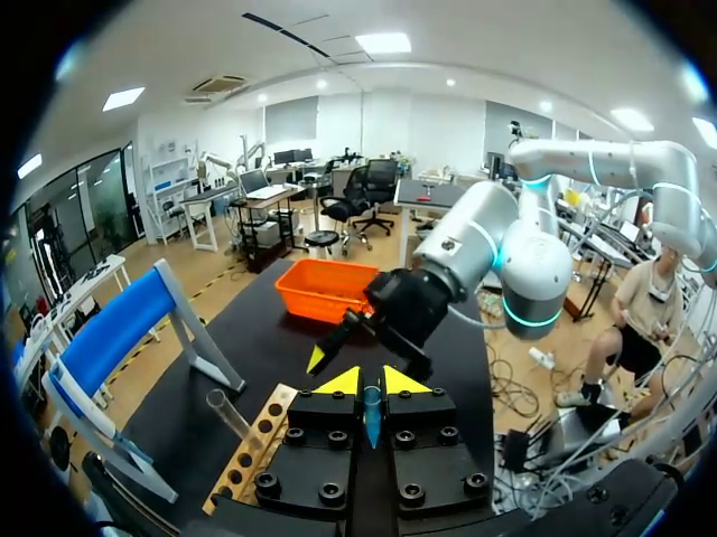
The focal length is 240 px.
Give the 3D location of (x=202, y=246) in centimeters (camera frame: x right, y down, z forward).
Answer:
(-234.8, -47.0, 270.2)

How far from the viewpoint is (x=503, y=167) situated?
4.031 metres

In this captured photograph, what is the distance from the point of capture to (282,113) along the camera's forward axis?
177.57 inches

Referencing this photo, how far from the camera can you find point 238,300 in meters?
0.617

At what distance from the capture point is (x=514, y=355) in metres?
1.380

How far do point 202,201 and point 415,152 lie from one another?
4.025 meters

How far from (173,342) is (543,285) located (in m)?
2.112

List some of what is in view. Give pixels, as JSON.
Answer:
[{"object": "orange bin", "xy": [326, 289]}, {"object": "clear test tube", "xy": [230, 415]}]

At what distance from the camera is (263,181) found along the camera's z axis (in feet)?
6.930

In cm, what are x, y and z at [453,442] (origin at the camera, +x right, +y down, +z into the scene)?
(2.7, 5.3, 6.1)

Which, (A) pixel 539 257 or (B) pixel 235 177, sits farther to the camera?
(B) pixel 235 177

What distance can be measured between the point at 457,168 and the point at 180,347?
531.0 centimetres

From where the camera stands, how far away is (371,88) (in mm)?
3768

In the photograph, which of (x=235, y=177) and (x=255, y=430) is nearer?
(x=255, y=430)

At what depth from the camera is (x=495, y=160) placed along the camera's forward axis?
3.898 meters

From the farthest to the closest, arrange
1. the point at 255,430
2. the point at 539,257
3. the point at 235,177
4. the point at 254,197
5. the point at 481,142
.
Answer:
the point at 481,142 → the point at 235,177 → the point at 254,197 → the point at 255,430 → the point at 539,257

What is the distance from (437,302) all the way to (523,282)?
0.110 m

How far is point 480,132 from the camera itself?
12.684 feet
